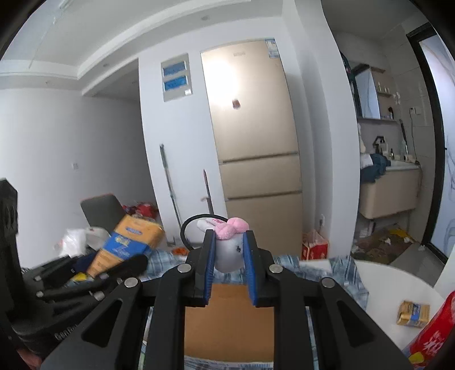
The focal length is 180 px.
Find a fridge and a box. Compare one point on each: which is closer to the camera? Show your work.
Fridge: at (253, 123), depth ≈ 101.5 cm
Box: at (135, 236), depth ≈ 15.9 cm
Comparison: 15.9 < 101.5
Answer: box
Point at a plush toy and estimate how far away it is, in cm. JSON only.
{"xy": [229, 233], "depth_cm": 11.9}
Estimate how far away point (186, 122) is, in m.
1.594
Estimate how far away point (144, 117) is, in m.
1.665
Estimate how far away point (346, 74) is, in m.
0.825
